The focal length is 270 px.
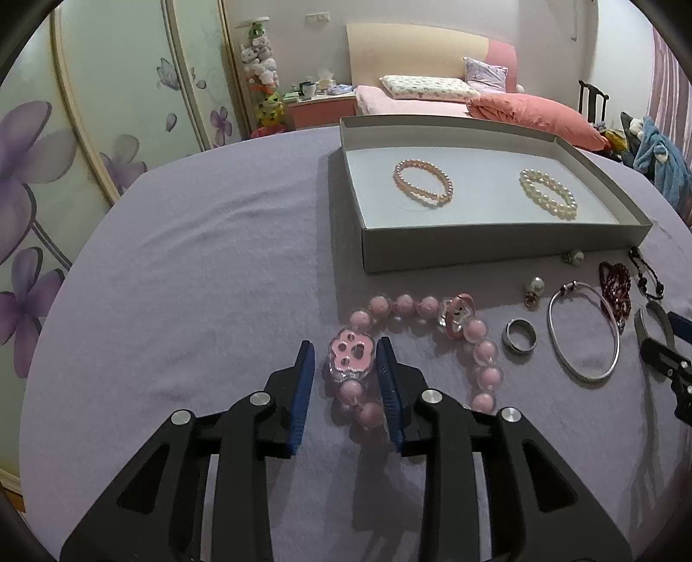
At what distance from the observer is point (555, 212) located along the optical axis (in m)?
0.185

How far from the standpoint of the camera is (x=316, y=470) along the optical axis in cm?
9.2

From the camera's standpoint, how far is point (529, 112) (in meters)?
0.803

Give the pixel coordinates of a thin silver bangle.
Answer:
(583, 331)

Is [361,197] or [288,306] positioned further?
[361,197]

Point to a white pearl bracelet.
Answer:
[548,193]

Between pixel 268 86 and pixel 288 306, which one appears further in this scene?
pixel 268 86

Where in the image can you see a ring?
(520, 335)

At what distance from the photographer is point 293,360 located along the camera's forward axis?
0.126 meters

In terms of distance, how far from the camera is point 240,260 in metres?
0.172

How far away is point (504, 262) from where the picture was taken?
0.154m

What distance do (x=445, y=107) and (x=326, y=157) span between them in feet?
4.800

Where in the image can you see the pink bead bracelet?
[415,346]

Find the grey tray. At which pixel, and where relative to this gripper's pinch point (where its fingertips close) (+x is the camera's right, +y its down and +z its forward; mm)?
[476, 255], offset (79, -50, 17)

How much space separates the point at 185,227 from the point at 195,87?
134.7cm

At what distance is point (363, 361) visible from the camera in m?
0.115

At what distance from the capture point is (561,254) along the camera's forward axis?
6.09 inches

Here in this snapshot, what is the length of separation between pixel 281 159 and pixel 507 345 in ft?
0.892

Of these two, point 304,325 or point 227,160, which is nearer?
point 304,325

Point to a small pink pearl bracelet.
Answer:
[423,183]

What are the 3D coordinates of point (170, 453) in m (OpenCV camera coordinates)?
(-0.044, 0.043, 0.045)

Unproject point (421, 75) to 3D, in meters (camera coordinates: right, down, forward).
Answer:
(0.575, -1.566, 1.521)

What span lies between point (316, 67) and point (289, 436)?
7.157 ft
